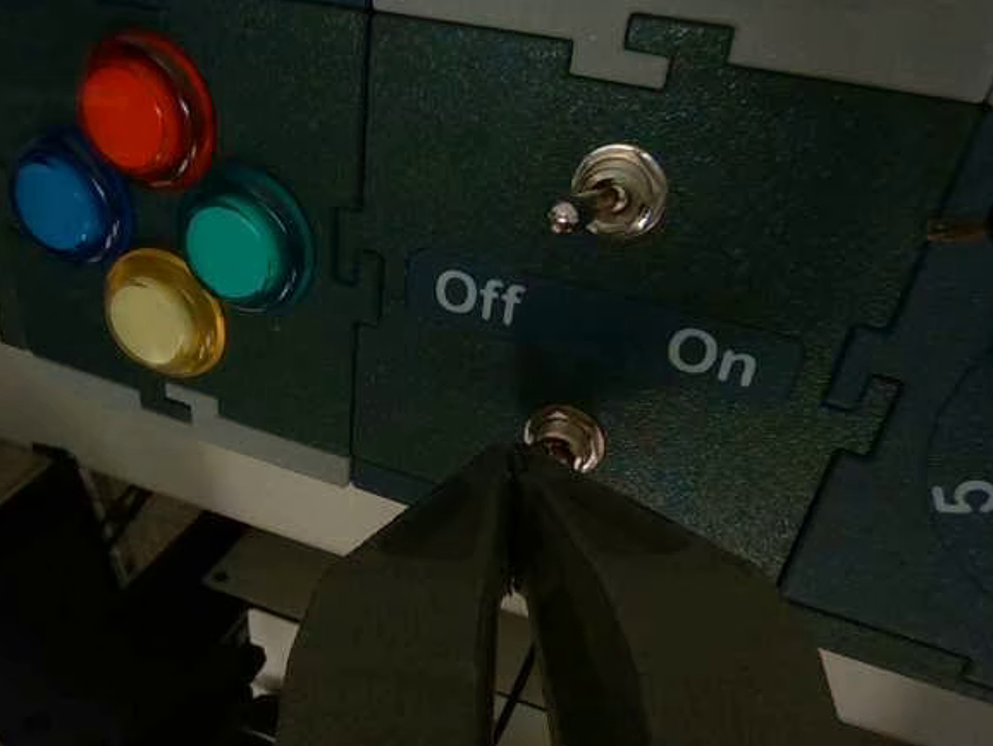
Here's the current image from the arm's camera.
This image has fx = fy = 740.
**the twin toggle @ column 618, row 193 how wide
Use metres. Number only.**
0.017

